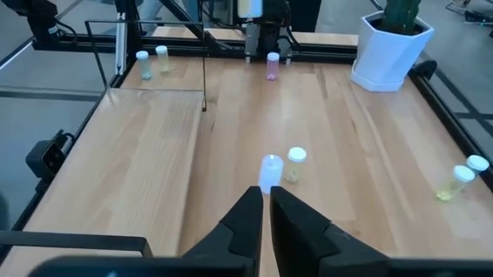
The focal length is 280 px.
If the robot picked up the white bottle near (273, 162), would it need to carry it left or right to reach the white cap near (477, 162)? right
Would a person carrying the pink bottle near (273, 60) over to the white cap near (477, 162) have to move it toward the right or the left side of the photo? right
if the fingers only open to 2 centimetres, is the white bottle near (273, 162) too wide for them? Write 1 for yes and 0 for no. 1
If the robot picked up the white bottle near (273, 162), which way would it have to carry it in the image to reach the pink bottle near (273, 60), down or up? up
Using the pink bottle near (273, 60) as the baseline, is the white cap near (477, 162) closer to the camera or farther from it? closer
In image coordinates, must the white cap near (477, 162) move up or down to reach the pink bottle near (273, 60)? up
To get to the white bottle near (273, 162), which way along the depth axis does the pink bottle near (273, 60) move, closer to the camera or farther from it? closer
